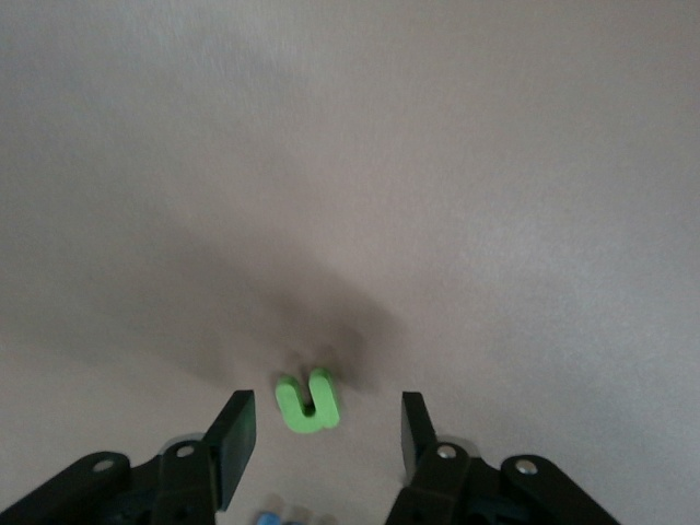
is the spot at pixel 133,130 more distant from the lens than the spot at pixel 489,481
Reply YES or NO. -> YES
Which is farther out, the spot at pixel 461,498 or the spot at pixel 613,86? -> the spot at pixel 613,86
Depth to the spot at pixel 28,141, please. -> ~16.1 cm
